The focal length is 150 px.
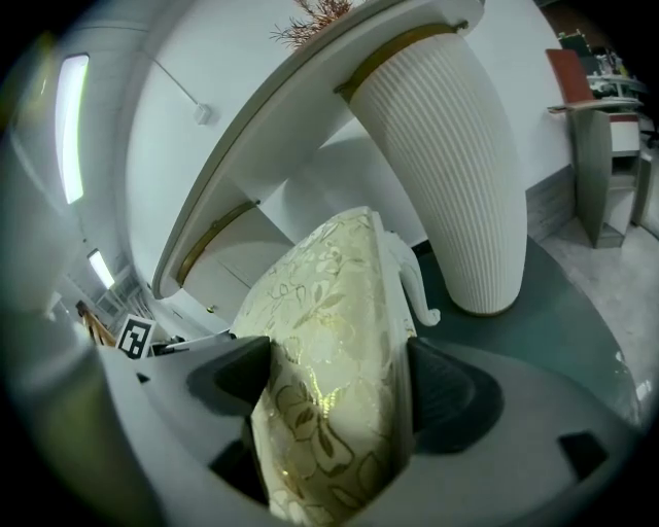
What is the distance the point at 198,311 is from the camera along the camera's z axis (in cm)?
190.2

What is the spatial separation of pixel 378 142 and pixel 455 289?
0.52 meters

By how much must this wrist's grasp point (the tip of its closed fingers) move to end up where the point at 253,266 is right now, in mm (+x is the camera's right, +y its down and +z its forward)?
(-216, -38, 297)

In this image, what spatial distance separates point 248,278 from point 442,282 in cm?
76.1

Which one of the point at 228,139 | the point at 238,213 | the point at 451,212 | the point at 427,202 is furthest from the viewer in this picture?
the point at 238,213

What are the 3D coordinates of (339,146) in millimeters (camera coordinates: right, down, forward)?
(23, -471, 554)

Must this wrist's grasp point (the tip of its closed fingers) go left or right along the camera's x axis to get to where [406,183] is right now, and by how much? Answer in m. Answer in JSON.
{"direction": "right", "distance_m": 0.176}

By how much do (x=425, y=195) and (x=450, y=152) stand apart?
0.11 metres

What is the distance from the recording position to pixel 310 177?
0.65 meters

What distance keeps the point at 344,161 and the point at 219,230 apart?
54.0 centimetres

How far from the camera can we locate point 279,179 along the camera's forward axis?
0.55 m

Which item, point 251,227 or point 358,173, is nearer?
point 251,227

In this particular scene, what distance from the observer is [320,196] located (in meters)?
0.70

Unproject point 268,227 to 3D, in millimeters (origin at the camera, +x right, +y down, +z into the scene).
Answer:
(-214, -107, 478)

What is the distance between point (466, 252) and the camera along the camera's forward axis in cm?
30.9

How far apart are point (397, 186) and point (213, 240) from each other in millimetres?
712

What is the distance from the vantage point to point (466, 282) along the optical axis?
0.38 metres

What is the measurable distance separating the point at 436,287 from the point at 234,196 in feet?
2.66

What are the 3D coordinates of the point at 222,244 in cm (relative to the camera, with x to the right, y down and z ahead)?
(-29.1, -4.3, 35.5)

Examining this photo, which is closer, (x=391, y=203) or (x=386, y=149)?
(x=386, y=149)

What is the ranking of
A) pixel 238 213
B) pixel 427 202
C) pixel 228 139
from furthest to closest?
pixel 238 213 → pixel 427 202 → pixel 228 139

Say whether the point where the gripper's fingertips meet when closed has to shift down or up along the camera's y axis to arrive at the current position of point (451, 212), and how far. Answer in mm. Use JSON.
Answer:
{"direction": "up", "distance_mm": 152}

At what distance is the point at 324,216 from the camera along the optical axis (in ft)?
2.48

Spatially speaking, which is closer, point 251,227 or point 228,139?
point 228,139

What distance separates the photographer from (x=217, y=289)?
14.43 inches

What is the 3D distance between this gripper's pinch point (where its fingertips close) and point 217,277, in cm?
39.5

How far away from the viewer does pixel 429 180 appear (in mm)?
247
